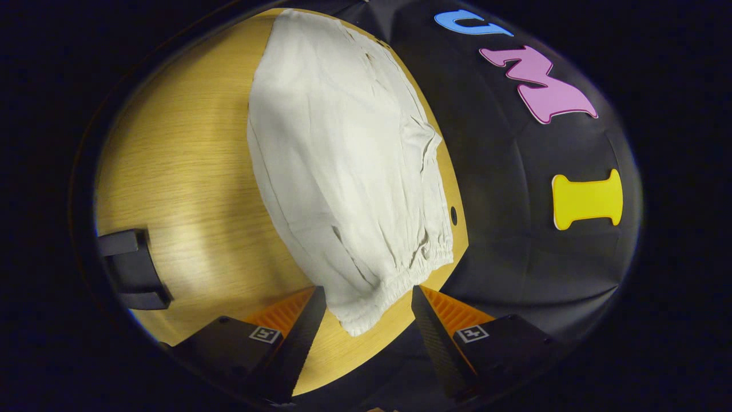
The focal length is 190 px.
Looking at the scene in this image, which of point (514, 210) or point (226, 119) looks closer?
point (226, 119)

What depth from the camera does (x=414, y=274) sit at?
0.228m

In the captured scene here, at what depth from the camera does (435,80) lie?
0.452 metres

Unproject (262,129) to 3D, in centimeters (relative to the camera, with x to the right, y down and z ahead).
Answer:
(-8.8, -7.7, 12.1)

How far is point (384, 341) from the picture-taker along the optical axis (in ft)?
0.611

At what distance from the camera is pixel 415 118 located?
1.152ft

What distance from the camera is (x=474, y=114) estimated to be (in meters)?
0.407

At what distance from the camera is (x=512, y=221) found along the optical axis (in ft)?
1.341

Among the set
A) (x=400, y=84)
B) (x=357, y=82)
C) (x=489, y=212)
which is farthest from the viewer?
(x=489, y=212)

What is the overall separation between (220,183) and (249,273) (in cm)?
7.6

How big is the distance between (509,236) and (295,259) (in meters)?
0.559

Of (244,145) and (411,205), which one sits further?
(411,205)

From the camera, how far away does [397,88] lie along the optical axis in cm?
32.6

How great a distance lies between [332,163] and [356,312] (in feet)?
0.539

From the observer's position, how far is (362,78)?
23.0 cm

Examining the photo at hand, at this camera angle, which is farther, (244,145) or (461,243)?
(461,243)

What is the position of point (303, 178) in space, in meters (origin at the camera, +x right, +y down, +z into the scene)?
(-0.052, -0.030, 0.143)

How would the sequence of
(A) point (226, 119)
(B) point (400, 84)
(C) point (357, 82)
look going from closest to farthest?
(A) point (226, 119) < (C) point (357, 82) < (B) point (400, 84)

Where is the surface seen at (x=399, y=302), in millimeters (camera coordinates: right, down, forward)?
(43, 141, 217)

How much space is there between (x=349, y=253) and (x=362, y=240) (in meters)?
0.020

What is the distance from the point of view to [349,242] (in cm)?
16.2

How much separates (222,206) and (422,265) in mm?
246

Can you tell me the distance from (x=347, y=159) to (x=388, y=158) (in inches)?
2.91
